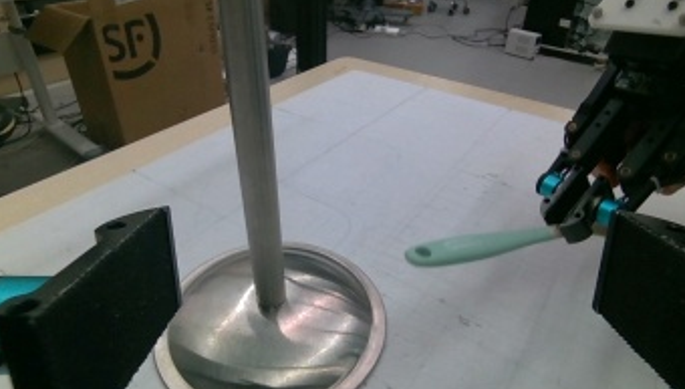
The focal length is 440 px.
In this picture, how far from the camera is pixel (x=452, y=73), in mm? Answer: 2641
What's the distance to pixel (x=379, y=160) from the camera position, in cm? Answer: 48.3
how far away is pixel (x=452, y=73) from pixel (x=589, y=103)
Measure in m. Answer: 2.502
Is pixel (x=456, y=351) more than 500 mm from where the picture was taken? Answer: no
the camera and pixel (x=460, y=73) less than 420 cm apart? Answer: yes
